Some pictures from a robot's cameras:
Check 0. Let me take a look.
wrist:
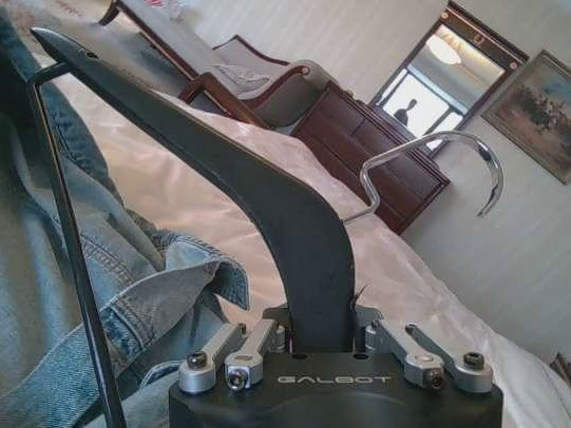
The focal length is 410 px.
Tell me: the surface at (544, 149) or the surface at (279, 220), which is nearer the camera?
The surface at (279, 220)

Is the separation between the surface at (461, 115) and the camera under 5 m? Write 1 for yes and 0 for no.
1

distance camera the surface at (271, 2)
3.78 m

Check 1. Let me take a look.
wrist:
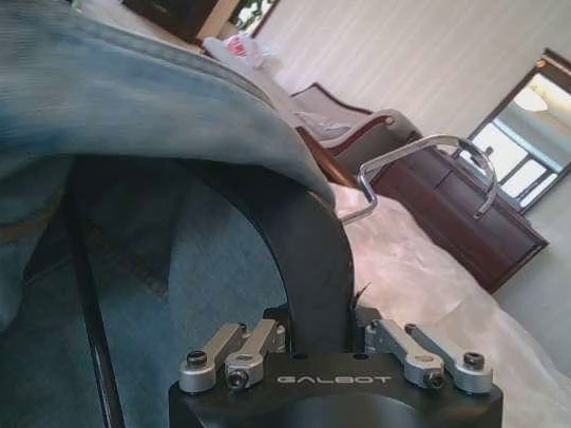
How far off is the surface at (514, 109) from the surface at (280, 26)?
2.38 m

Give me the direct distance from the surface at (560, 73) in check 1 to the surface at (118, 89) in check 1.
3.49 m

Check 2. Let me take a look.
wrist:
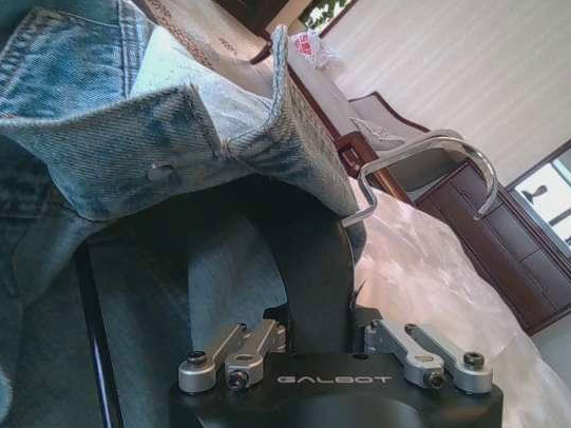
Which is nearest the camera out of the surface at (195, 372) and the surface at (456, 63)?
The surface at (195, 372)

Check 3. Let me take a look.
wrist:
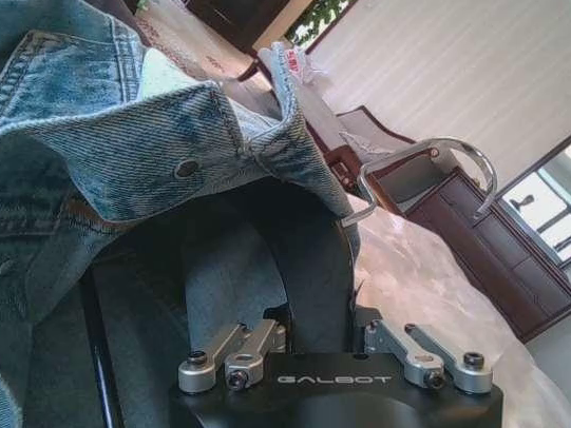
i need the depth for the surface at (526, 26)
3.19 m

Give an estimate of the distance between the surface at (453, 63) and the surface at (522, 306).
2.10 m

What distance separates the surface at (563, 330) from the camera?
2.75 m

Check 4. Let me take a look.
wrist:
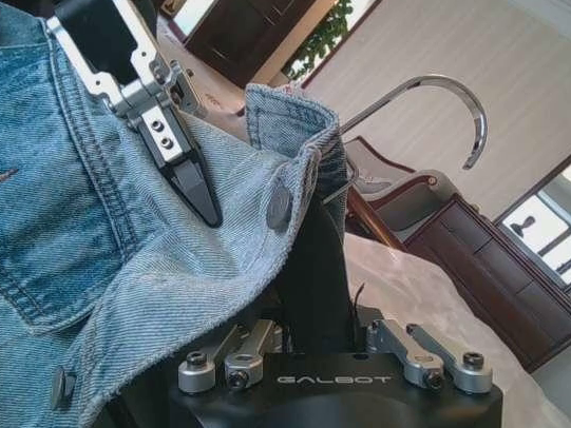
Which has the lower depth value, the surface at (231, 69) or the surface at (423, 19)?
The surface at (423, 19)

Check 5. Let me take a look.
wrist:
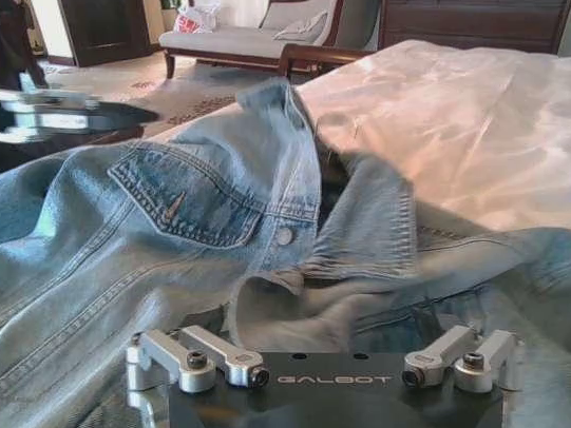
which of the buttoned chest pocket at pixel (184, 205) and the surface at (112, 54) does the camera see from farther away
The surface at (112, 54)

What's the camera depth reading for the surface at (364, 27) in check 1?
3.70 m

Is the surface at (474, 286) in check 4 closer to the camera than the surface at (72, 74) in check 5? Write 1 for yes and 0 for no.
1

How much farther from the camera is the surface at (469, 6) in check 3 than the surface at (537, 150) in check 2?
0.47 m

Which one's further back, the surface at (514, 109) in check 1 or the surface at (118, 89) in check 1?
The surface at (514, 109) in check 1

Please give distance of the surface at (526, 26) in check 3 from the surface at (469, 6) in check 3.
0.52 m

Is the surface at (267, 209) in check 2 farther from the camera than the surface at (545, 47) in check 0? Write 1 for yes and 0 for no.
0

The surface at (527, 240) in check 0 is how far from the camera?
3.06 m

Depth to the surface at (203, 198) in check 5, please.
0.41 m

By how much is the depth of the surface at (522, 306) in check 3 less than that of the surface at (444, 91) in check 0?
0.70 m

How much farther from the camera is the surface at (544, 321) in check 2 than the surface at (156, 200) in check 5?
2.04 m

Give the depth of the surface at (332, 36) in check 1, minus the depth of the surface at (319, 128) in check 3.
0.69 m

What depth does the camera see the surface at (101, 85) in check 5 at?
3.66 m

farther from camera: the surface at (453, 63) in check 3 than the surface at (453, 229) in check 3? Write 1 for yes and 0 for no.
1

